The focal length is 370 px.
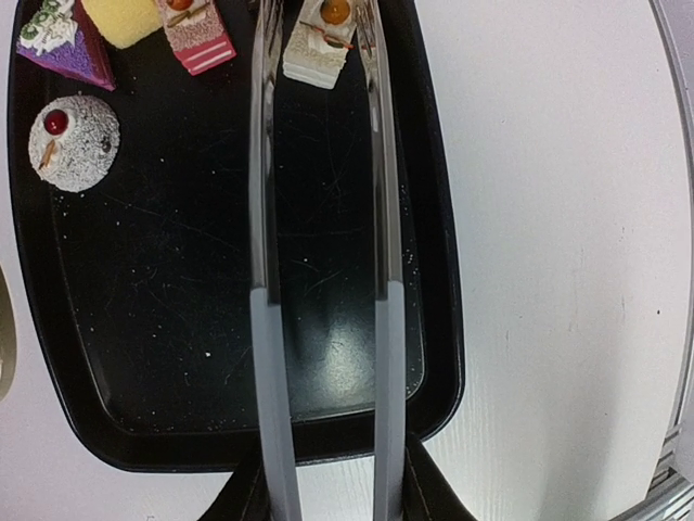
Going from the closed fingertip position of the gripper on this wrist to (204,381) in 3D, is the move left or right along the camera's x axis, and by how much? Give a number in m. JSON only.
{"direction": "left", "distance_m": 0.078}

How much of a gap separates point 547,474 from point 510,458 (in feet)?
0.162

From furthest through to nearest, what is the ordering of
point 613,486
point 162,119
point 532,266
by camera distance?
point 613,486
point 532,266
point 162,119

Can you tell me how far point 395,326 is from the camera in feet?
0.256

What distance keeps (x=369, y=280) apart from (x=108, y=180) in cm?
15.9

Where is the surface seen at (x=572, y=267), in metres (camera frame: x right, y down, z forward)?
(0.148, 0.004, 0.206)

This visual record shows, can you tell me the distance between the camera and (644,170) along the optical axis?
0.201 meters

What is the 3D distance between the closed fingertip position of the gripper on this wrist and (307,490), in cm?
16.1

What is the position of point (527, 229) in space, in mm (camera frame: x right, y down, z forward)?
(111, -19, 201)

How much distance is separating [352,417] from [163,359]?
118mm

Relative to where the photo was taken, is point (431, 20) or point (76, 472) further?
point (76, 472)

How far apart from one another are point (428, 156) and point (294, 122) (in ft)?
0.235

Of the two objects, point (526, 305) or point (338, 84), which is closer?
point (338, 84)

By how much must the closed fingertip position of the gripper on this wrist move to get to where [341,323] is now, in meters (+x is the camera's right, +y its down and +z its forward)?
(0.002, -0.018, 0.108)

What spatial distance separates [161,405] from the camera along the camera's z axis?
0.202 meters

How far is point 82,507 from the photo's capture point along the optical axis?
0.214m

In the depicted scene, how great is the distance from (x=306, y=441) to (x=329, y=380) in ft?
0.130

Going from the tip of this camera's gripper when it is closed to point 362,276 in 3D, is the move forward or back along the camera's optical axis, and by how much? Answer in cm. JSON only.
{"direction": "forward", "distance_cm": 10.5}

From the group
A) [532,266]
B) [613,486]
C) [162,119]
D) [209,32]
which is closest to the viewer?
[209,32]

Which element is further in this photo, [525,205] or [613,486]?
[613,486]

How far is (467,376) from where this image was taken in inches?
8.33

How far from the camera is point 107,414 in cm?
20.1

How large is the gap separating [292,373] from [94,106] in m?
0.187

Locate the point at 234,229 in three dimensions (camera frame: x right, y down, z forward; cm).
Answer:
(-5.5, -1.7, 19.1)

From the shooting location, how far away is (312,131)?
18.6 cm

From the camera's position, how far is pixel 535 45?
0.186m

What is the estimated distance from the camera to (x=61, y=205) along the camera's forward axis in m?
0.182
